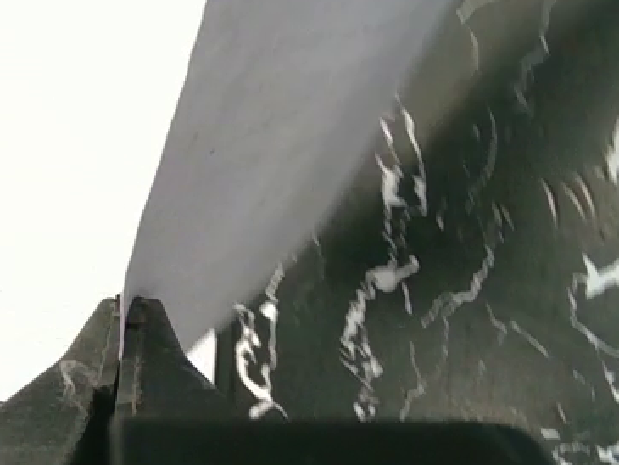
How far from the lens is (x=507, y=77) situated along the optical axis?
1.033ft

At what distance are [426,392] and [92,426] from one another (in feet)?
0.85

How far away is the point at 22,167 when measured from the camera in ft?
1.29

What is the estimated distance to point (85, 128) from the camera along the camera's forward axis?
381 mm

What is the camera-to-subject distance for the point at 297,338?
0.34 metres

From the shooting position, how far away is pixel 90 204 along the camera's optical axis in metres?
0.38

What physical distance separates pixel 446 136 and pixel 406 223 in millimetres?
40

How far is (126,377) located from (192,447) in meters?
0.07

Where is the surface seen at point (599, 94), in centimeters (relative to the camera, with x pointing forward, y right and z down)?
(30.4, 10.7, -5.3)

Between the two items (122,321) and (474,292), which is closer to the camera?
(122,321)

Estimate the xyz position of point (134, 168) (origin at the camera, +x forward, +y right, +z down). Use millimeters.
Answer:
(370, -90, -33)

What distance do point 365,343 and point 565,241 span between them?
89 millimetres

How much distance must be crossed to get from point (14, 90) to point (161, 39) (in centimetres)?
10.0

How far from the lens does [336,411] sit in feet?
1.10

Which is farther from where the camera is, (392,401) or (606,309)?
(392,401)

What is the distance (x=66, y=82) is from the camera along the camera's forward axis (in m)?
0.39

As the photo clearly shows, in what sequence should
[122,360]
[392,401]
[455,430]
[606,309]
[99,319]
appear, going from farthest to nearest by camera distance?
[392,401], [606,309], [99,319], [122,360], [455,430]

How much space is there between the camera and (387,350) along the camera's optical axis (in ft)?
1.08

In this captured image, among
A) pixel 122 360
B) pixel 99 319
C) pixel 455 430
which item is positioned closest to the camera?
pixel 455 430

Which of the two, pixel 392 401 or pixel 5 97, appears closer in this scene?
pixel 392 401

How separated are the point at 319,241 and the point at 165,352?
234 millimetres

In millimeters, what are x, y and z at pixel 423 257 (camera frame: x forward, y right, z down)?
(324, 46, 10)

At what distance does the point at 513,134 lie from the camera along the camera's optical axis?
0.31 metres
